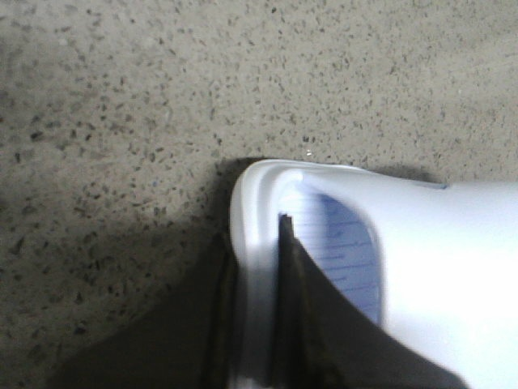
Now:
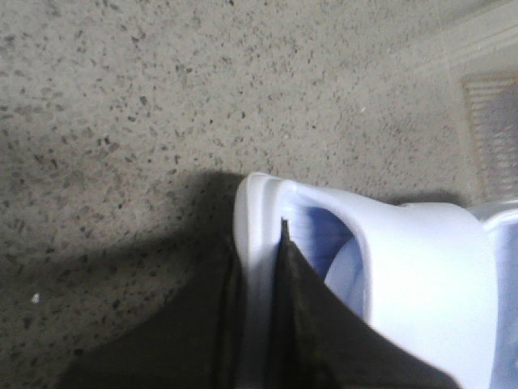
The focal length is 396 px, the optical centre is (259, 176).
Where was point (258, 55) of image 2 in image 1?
[475, 130]
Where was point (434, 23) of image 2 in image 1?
out of view
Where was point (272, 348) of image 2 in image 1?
on the gripper
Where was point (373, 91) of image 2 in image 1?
out of view
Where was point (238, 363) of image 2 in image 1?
on the gripper
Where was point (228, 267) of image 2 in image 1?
on the gripper
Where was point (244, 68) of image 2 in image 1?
[468, 143]
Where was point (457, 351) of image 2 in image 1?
out of view
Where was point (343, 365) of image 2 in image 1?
on the gripper
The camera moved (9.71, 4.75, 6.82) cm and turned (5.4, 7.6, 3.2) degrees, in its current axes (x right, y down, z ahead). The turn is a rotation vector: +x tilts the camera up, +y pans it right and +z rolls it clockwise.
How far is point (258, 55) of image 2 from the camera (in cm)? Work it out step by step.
Match in image 1: (475, 130)
Lens distortion: small
Corrected for the turn = (475, 130) rotated by (-5.4, -7.6, -3.2) degrees = (408, 159)
Shift in x = 408 - 258 = 150 px
Pixels from centre = 408 - 259 = 149 px
Depth = (focal length * move right - pixels from centre * move ahead) / shift = (396 * 9.71 - 149 * 6.82) / 150 = (3845.16 - 1016.18) / 150 = 2828.98 / 150 = 18.9 cm
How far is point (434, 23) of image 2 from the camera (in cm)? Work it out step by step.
Match in image 1: out of view, so can't triangulate
Depth by eye ≈ 37.2 cm
